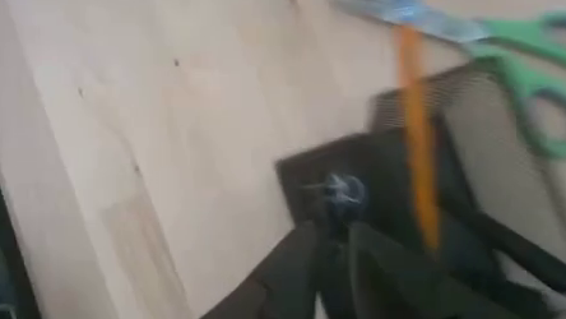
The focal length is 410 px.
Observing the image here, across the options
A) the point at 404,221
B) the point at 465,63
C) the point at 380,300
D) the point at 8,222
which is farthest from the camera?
the point at 8,222

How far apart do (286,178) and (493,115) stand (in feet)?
0.444

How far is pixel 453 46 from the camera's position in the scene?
0.262 m

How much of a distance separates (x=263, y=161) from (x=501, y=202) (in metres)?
0.149

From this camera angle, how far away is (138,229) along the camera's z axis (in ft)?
0.894

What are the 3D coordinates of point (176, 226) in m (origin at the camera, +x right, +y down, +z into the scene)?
(-0.068, 0.043, 0.269)

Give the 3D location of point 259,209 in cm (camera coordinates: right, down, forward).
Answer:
(-1.5, 3.2, 26.3)

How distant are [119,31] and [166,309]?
0.630 ft

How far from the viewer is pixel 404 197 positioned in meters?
0.231

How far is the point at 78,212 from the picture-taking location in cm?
28.0

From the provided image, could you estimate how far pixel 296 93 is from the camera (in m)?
0.272

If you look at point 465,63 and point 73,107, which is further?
point 73,107

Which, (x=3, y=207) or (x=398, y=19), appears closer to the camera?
(x=398, y=19)

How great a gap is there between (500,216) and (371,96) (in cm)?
10.8

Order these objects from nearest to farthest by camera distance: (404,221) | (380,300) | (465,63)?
(380,300) < (404,221) < (465,63)

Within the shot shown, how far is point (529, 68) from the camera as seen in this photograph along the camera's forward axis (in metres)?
0.251

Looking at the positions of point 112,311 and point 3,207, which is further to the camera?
point 3,207

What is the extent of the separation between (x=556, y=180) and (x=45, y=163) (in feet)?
1.088

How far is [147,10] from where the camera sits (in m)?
0.296

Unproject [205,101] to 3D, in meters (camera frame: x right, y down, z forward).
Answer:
(-0.051, -0.038, 0.280)

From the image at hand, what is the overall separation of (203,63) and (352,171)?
12.6 centimetres

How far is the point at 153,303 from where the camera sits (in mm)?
263

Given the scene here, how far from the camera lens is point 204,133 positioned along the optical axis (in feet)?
0.906
